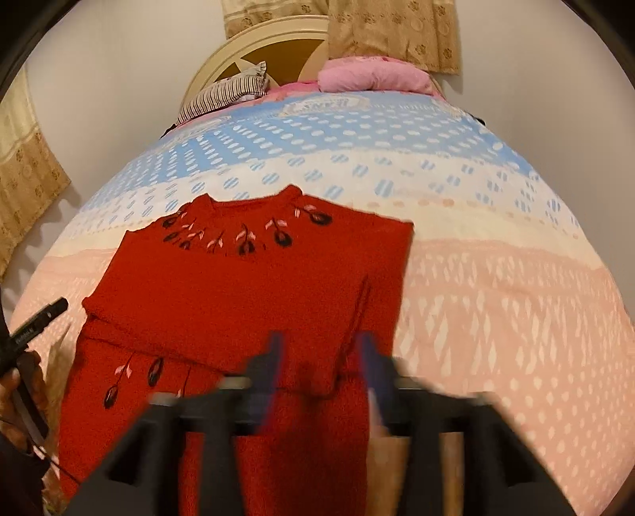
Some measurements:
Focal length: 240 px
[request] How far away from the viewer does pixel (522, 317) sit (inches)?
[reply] 6.2 in
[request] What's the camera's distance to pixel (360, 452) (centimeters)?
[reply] 11.7 cm
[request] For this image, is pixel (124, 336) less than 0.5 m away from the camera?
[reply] Yes
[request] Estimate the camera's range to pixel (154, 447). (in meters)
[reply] 0.043 m
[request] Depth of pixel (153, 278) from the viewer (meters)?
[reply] 0.245 m
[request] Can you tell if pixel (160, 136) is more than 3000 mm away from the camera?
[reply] No
